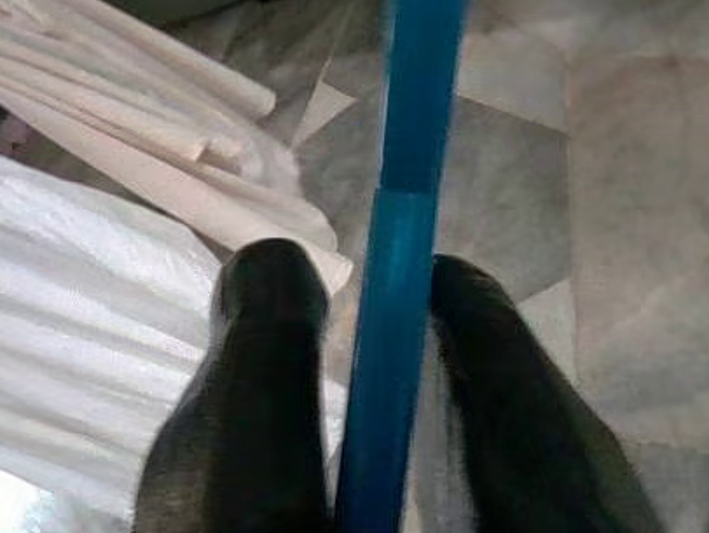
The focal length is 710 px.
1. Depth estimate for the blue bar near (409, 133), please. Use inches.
2.7 in
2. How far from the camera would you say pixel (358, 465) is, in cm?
6.7 cm
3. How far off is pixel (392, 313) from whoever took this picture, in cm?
6.9 cm
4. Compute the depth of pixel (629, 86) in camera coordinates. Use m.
0.893 m
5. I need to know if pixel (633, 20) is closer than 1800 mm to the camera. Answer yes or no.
yes
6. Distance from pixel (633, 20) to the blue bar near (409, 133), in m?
0.972 m
